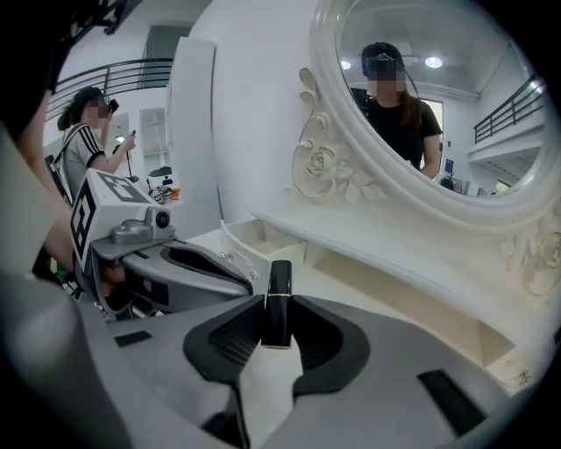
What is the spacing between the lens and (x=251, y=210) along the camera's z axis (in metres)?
0.286

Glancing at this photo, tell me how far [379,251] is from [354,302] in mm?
95

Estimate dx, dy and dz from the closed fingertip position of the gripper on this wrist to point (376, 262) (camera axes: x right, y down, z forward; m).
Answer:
(0.122, -0.012, 0.029)

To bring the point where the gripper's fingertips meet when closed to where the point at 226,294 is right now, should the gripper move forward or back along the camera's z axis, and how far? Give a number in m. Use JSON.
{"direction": "back", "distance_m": 0.019}

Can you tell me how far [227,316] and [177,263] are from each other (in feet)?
0.203

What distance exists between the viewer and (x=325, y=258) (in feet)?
0.888

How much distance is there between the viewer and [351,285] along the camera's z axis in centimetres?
20.9

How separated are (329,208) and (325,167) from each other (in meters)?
0.087

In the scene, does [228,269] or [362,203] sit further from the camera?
[362,203]

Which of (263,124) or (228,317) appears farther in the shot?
(263,124)

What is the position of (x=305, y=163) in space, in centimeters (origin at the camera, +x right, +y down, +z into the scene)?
(5.8, -14.9, 28.4)

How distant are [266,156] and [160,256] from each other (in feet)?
1.427

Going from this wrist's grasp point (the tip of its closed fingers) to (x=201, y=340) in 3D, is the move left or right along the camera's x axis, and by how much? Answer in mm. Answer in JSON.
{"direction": "left", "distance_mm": 26}

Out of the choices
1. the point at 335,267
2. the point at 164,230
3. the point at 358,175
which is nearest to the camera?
the point at 164,230

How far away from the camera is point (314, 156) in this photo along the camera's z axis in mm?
253

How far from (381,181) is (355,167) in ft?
0.184

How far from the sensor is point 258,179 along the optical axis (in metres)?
0.499

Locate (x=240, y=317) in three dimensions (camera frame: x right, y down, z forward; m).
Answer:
(-0.023, 0.053, 0.068)

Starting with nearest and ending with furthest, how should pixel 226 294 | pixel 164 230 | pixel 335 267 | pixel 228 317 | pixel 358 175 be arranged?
pixel 228 317
pixel 226 294
pixel 164 230
pixel 358 175
pixel 335 267

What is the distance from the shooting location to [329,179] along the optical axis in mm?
255

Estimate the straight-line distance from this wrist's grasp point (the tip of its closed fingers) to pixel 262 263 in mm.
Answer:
63

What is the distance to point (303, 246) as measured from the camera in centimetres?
23.2

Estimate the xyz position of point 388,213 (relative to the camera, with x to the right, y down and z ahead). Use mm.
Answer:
(192, -26, 196)

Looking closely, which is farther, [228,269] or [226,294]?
[228,269]

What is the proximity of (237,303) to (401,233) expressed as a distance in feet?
0.884

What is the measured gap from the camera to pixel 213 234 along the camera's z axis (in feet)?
1.217

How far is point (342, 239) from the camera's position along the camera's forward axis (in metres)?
0.172
